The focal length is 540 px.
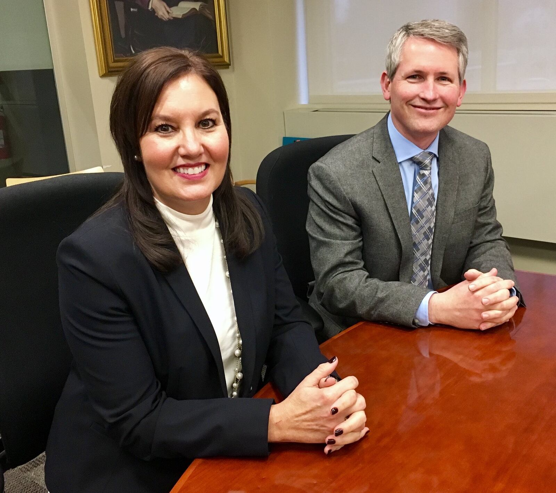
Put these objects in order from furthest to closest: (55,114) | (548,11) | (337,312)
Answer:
(55,114) → (548,11) → (337,312)

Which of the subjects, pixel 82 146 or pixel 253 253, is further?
pixel 82 146

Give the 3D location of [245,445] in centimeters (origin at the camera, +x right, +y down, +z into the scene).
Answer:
(-5, 33, 90)

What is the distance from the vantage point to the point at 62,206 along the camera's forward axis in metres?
1.20

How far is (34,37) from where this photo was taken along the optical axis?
3018 millimetres

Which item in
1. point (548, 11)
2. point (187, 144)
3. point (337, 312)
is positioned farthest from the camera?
point (548, 11)

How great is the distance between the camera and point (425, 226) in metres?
1.62

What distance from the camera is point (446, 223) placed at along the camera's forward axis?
1635mm

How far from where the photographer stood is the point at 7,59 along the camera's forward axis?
2988 mm

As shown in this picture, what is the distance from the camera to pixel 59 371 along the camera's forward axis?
4.08ft

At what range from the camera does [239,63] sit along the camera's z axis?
3.77 meters

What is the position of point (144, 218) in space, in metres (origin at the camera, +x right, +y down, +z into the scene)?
(-0.27, -0.06, 1.10)

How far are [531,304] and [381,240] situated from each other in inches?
17.1

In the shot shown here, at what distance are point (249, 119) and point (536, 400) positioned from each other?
3156 mm

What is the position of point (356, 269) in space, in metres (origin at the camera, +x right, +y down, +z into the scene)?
(0.23, 0.07, 1.55)

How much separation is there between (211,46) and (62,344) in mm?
2827

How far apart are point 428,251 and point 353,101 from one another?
1990 millimetres

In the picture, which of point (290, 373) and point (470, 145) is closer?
point (290, 373)

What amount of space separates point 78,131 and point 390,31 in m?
1.93

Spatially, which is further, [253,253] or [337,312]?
[337,312]

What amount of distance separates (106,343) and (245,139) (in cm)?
309

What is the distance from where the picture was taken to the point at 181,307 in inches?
42.4

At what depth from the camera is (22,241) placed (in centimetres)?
115
